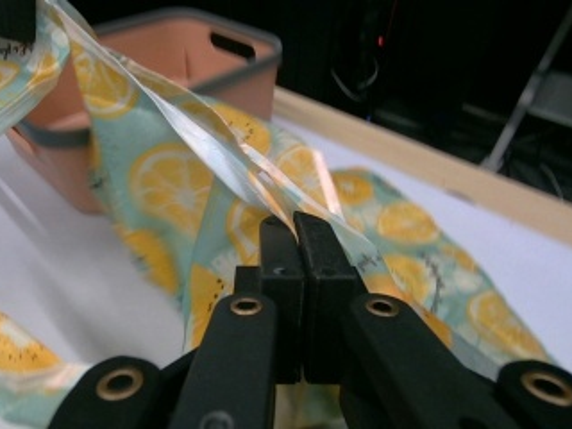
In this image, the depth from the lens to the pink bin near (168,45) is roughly 19.7 inches.
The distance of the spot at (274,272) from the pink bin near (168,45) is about 19.8 inches.
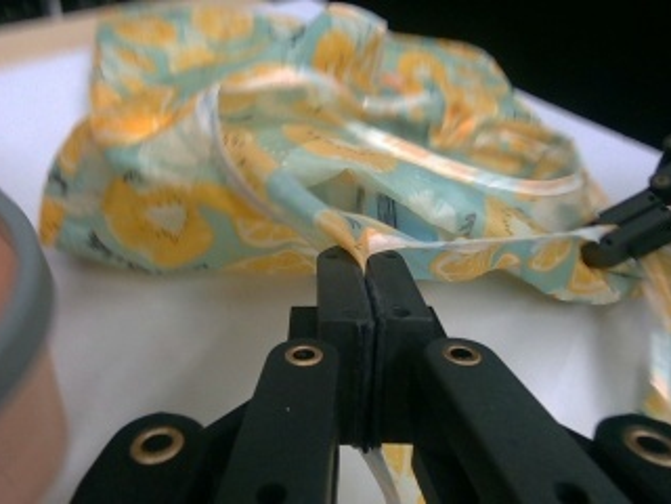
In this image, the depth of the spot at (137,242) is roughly 6.6 inches.
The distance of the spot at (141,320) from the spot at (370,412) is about 5.5 inches.
